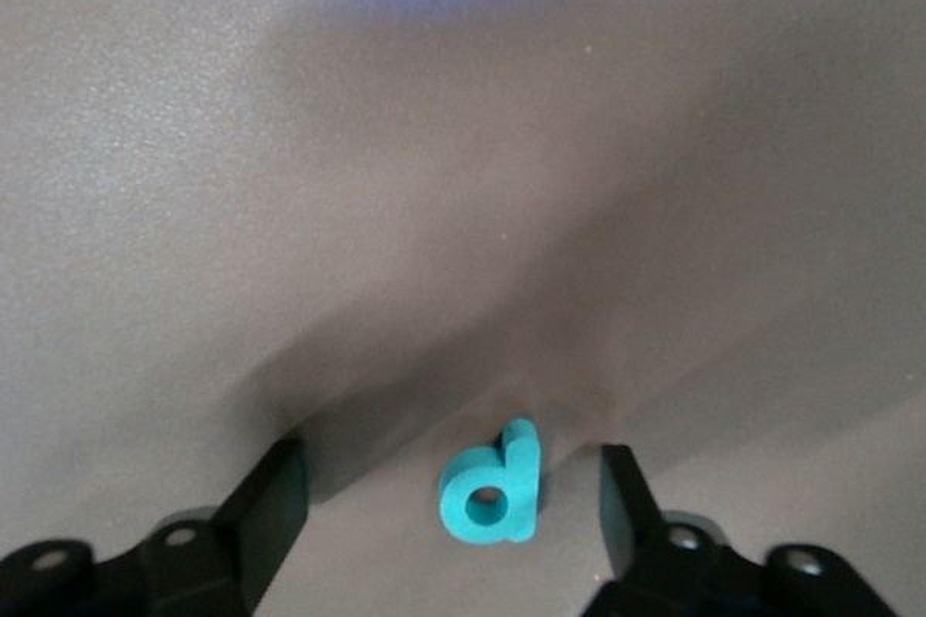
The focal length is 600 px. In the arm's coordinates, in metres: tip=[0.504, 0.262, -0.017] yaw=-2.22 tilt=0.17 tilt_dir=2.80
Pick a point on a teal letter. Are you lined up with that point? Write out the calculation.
Teal letter: pixel (506, 470)
Going straight down, the gripper lands at: (459, 466)
Offset right in the image ≈ 0.011 m
Offset up in the image ≈ 0.010 m
Image right, in the arm's axes = (cos(yaw), sin(yaw)) = (cos(-2.22), sin(-2.22)) = (-0.605, -0.797)
Image up, in the arm's axes = (-sin(yaw), cos(yaw)) = (0.797, -0.605)
Move = offset right × image right + offset up × image up = 0.011 × (-0.605, -0.797) + 0.010 × (0.797, -0.605) = (0.001, -0.015) m
Target = tip + move = (0.504, 0.262) + (0.001, -0.015) = (0.505, 0.247) m
Length of the move = √(0.001² + (-0.015)²) = 0.015 m
Lined up (within 0.02 m)? 0.015 < 0.02, so yes
